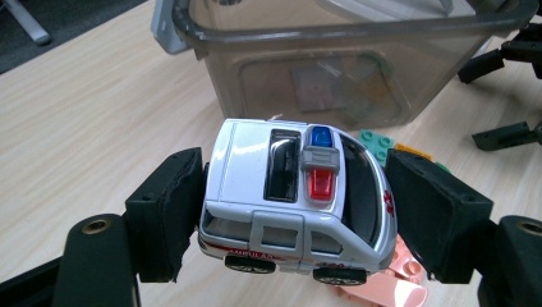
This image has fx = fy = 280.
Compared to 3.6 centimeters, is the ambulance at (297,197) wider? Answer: Yep
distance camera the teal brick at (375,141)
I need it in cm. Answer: Roughly 25.3 centimeters
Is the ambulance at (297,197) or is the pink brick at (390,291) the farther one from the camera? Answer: The pink brick
